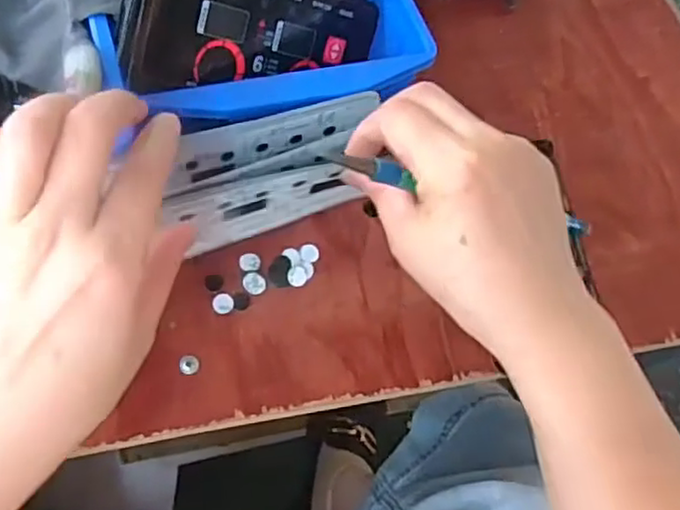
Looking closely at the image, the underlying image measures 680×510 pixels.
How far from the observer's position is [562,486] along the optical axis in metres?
0.296

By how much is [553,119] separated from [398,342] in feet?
0.643

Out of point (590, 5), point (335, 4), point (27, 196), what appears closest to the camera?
point (27, 196)

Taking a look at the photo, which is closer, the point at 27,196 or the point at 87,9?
the point at 27,196

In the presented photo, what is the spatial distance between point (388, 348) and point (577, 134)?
0.203 metres

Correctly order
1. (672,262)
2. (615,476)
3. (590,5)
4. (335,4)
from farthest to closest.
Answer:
(590,5) > (672,262) > (335,4) > (615,476)

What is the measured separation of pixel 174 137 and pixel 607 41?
1.200 ft

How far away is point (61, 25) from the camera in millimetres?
330

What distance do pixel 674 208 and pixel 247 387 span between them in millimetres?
295

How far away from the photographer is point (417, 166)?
0.280 meters

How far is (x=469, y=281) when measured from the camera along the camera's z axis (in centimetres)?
28.1

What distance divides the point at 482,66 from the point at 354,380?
251 mm

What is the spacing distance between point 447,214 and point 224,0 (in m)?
0.162

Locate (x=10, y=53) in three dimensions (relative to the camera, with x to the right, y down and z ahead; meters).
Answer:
(-0.186, -0.114, 0.350)

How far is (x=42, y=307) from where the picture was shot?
0.215 m

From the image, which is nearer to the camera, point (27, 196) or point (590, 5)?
point (27, 196)

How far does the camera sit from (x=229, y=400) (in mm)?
351

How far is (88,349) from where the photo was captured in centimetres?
22.0

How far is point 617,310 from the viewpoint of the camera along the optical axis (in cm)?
42.0

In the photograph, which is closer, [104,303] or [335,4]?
[104,303]

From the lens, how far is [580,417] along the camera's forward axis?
0.281m

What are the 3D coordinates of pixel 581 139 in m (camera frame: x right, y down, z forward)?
(0.156, -0.077, 0.463)

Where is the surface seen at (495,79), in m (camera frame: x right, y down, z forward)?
(0.106, -0.124, 0.482)
